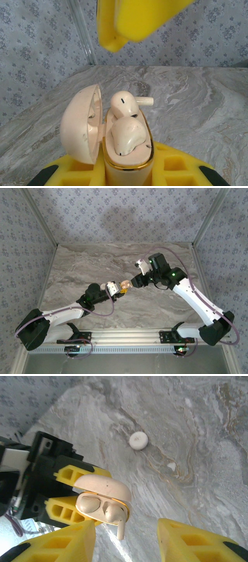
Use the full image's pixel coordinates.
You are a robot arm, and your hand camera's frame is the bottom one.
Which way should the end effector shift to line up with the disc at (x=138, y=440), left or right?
right
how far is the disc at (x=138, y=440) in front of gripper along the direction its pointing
30.9cm
